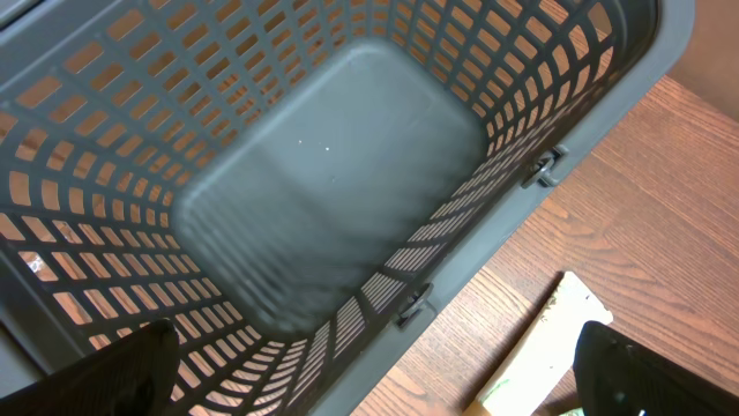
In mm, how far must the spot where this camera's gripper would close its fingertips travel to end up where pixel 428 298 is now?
66

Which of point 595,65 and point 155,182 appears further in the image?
point 155,182

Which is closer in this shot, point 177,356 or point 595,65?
point 177,356

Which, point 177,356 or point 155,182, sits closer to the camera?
point 177,356

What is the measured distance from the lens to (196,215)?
42.9cm

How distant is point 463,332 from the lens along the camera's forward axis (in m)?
0.448

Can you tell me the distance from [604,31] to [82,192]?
0.415m

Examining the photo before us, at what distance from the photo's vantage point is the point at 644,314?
17.84 inches

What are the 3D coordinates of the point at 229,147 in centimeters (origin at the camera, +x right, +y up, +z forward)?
(-16.5, 7.2, 43.4)

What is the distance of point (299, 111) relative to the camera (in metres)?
0.456

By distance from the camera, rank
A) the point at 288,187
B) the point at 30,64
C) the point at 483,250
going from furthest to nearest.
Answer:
the point at 288,187 > the point at 30,64 > the point at 483,250

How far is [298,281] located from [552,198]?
0.334m

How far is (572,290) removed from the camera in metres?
0.444

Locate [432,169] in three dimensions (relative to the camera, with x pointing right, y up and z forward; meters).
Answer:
(0.072, 0.048, 0.446)

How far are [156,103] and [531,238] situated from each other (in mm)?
431

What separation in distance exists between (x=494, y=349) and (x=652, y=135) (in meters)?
0.357

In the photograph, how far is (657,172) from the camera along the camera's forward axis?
0.489 meters

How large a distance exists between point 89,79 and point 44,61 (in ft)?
0.086

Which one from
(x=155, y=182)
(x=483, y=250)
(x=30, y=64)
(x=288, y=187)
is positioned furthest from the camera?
(x=288, y=187)

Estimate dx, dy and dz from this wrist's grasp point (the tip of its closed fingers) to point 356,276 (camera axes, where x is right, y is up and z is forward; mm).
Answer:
(-16, -42, 328)

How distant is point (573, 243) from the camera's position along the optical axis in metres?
0.470

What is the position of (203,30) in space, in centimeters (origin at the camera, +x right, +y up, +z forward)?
(-13.1, 14.0, 29.1)

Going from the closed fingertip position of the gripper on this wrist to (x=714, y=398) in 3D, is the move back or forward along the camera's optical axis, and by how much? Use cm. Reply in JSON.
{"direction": "back", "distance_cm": 3.6}

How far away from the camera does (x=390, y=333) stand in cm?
15.1

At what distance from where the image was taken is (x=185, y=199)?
1.409ft

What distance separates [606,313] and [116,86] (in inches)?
21.23

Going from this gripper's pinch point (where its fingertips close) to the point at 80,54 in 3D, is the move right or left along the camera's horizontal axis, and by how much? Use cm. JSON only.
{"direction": "left", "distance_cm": 17.8}
